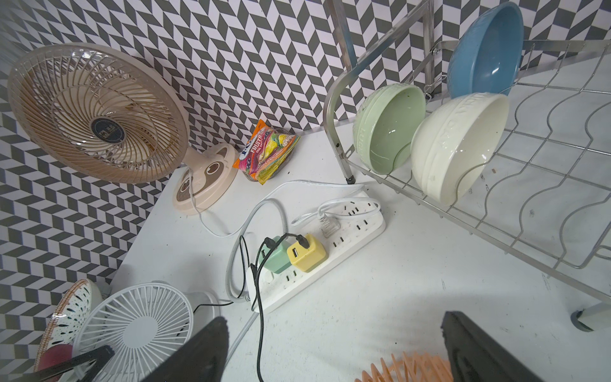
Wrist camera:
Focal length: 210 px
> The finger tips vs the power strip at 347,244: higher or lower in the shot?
Lower
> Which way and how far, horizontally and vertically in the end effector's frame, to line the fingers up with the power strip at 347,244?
4.6 cm to the right / 11.2 cm down
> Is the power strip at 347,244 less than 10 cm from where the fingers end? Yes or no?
No
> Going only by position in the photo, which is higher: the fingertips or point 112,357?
The fingertips
